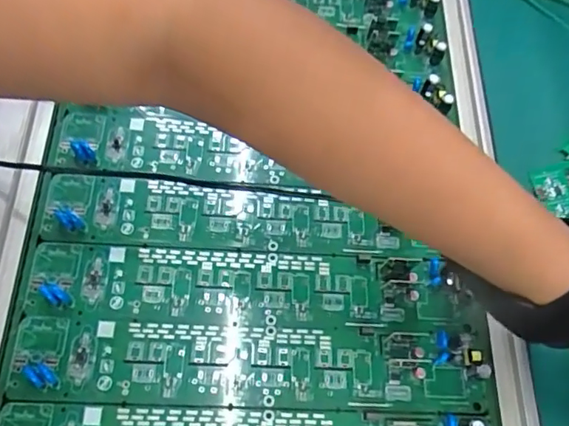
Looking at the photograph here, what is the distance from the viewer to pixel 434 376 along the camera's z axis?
0.323 metres

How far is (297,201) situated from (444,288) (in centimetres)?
11.6

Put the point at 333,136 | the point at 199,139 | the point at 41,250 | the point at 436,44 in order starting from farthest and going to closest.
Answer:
1. the point at 436,44
2. the point at 199,139
3. the point at 41,250
4. the point at 333,136

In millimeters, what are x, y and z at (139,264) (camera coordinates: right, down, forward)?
(-94, 34, 335)

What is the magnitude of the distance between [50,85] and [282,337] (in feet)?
0.652

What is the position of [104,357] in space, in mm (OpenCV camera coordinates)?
(-107, 87, 308)

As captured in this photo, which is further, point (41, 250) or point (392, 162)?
point (41, 250)

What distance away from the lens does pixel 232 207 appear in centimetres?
35.9

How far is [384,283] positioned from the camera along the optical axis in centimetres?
34.6

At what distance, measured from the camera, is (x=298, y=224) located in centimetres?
36.0

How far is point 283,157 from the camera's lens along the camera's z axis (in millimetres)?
235

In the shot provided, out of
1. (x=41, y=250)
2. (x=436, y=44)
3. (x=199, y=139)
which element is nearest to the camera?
(x=41, y=250)

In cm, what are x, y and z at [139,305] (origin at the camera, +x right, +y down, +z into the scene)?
(-9.1, 5.8, 32.4)

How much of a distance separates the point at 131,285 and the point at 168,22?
0.185m

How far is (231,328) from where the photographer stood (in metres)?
0.324

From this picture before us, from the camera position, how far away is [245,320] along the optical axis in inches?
12.91

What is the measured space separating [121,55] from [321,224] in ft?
0.653

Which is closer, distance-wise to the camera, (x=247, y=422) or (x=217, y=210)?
(x=247, y=422)

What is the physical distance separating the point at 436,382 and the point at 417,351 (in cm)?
2.1

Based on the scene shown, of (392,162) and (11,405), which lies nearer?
(392,162)

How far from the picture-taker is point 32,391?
11.64 inches

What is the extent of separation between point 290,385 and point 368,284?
0.085 meters

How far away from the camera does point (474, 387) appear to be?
1.061ft
